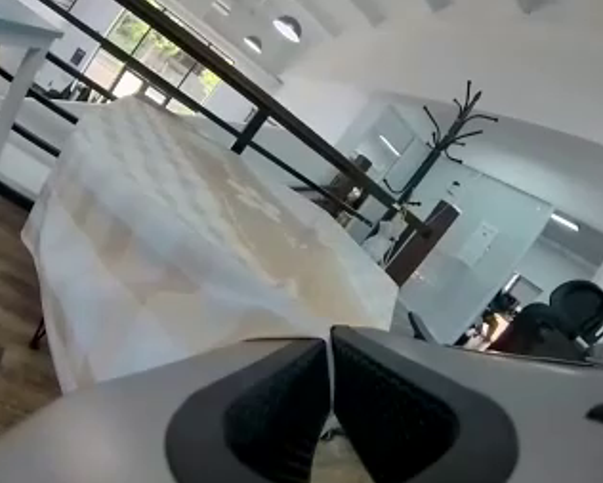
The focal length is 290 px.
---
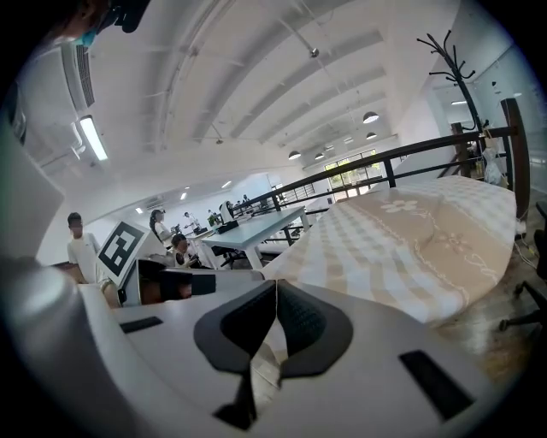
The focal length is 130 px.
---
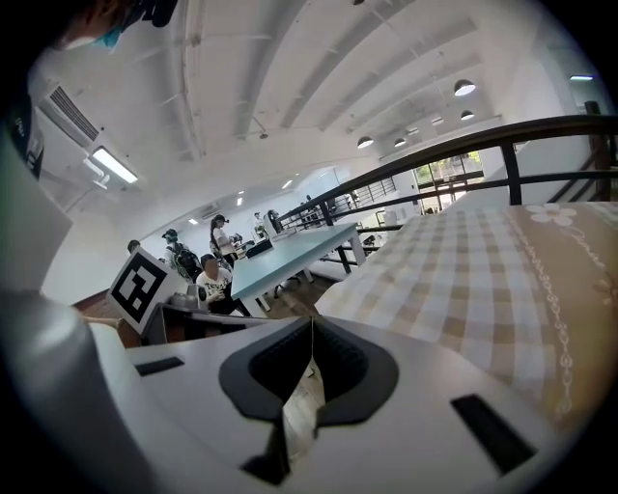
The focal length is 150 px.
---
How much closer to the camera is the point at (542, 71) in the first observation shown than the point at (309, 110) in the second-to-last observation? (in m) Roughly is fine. 2.1
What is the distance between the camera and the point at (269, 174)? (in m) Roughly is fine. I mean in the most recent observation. 3.8
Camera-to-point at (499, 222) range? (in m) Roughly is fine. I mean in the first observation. 3.4
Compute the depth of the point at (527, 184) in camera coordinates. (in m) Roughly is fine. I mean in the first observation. 3.0
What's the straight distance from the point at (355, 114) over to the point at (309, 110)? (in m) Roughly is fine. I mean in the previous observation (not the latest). 2.0
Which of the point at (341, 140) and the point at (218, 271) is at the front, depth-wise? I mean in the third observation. point at (218, 271)
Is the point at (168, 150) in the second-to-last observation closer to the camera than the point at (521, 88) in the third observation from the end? No
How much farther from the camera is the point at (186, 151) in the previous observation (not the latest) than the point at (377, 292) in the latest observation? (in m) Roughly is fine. 3.0
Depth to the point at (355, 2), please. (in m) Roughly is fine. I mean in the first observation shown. 3.7
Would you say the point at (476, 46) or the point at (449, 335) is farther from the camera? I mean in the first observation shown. point at (449, 335)
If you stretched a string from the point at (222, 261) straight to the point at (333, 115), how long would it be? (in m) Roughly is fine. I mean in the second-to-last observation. 6.2
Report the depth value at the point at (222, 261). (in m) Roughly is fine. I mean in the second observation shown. 2.3
